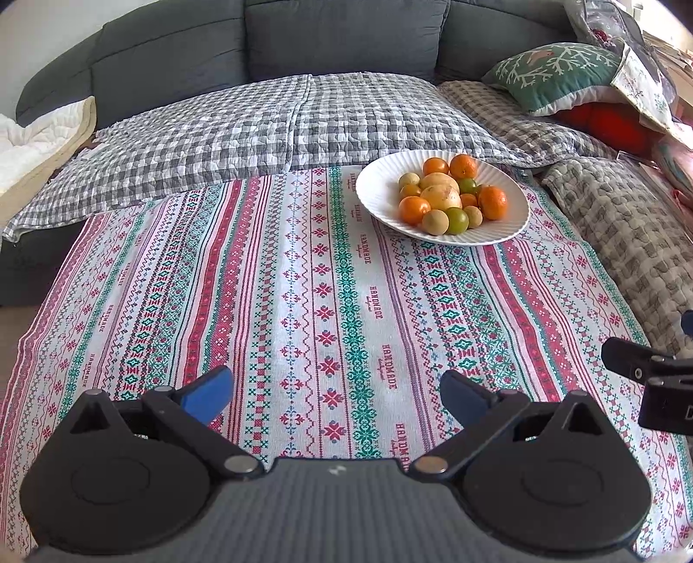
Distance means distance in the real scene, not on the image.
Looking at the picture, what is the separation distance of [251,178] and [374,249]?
24.6cm

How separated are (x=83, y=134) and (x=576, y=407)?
4.181 feet

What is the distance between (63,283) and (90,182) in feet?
0.82

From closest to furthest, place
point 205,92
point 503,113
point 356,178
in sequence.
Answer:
point 356,178 < point 503,113 < point 205,92

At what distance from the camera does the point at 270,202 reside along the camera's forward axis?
1.380ft

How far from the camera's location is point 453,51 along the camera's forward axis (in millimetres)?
695

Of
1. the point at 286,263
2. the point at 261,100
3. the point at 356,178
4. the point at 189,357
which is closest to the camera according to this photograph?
the point at 189,357

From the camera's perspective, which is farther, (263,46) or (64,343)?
(263,46)

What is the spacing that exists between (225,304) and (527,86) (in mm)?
658

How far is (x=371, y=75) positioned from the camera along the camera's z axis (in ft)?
2.34

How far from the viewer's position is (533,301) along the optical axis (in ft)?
0.94

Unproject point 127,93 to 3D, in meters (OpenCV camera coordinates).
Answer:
(-0.690, -0.669, 0.736)

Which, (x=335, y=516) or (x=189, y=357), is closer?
(x=335, y=516)

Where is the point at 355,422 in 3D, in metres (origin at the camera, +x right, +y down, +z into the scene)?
(0.014, 0.096, 0.232)

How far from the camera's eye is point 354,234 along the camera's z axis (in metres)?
0.36

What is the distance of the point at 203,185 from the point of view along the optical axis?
1.517ft

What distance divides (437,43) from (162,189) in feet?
2.75

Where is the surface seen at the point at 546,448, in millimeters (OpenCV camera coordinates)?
(48, 35, 57)

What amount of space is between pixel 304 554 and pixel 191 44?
114.3 centimetres

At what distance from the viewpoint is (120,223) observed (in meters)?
0.44

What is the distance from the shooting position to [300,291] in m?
0.32

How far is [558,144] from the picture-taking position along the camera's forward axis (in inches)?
15.78

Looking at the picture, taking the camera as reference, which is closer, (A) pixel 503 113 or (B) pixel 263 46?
(A) pixel 503 113
